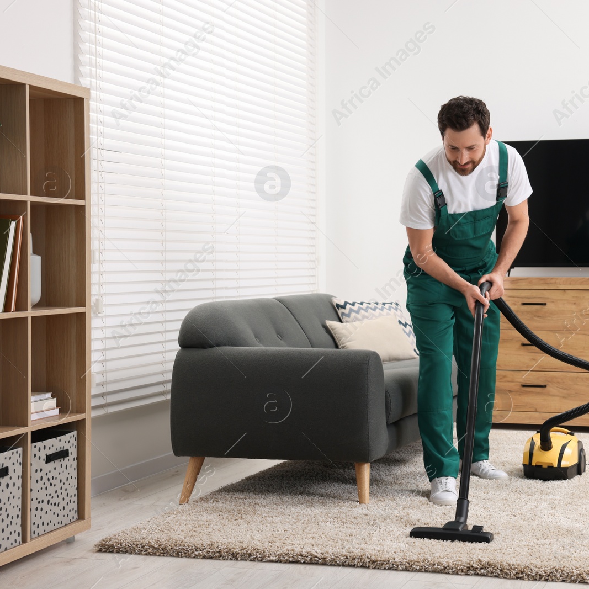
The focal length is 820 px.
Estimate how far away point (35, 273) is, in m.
2.266
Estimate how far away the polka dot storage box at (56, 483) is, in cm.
228.3
